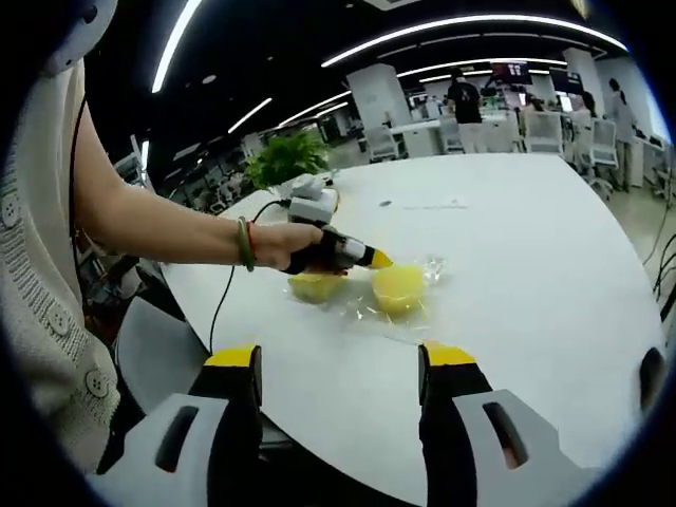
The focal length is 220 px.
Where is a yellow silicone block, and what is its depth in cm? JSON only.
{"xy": [397, 284], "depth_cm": 30.7}
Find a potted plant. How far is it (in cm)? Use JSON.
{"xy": [294, 155], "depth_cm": 84.6}
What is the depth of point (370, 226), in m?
0.576
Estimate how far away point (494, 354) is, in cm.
19.2
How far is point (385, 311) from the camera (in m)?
0.313
